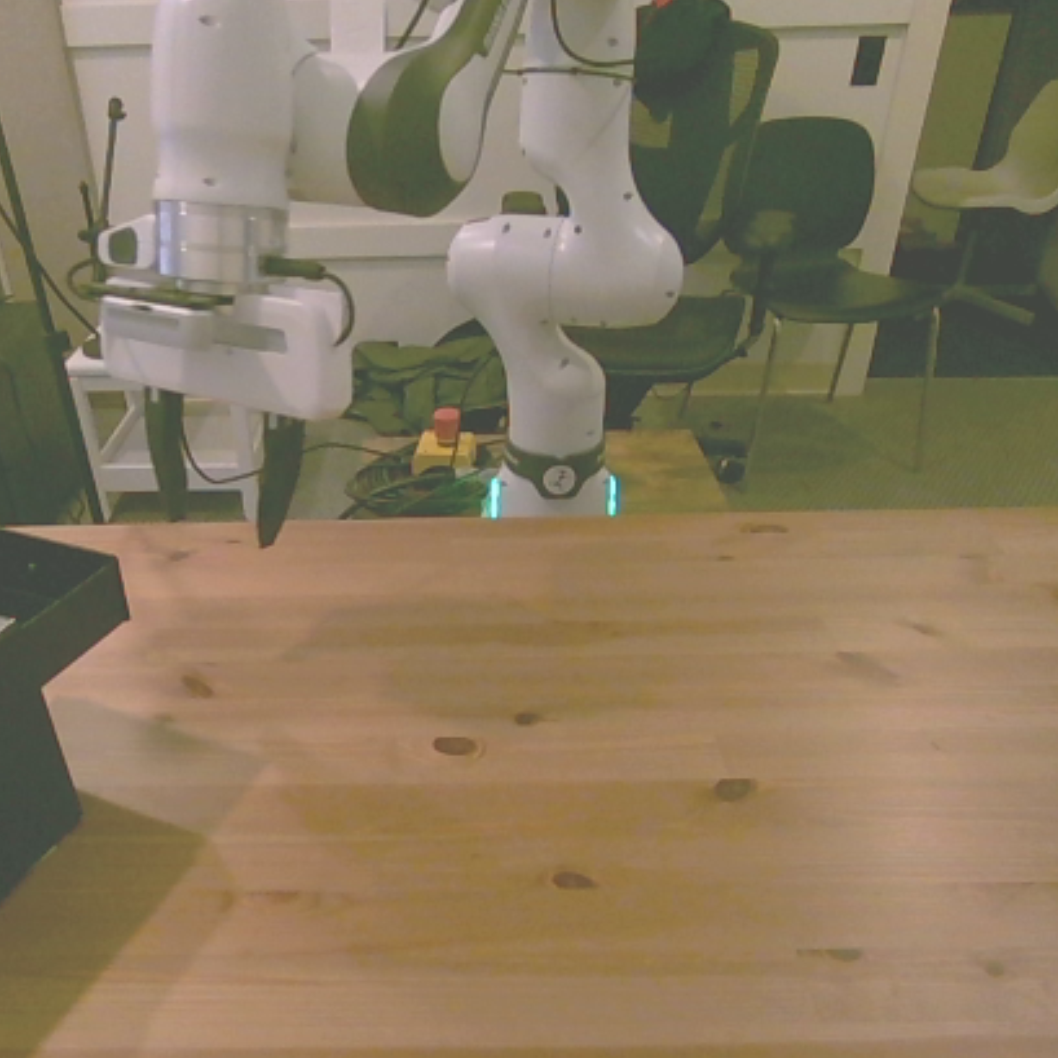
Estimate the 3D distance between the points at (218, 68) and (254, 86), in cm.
2.2
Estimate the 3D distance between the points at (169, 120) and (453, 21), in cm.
20.2
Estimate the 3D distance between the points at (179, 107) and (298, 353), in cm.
15.5
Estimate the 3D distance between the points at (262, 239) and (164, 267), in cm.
6.6
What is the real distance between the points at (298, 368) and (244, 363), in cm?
4.4
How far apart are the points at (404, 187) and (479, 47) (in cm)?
11.2
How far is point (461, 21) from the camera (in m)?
0.66
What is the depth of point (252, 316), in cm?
64.4
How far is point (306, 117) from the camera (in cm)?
64.9
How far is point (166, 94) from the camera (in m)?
0.60
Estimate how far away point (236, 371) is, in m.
0.66
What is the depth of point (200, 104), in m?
0.59
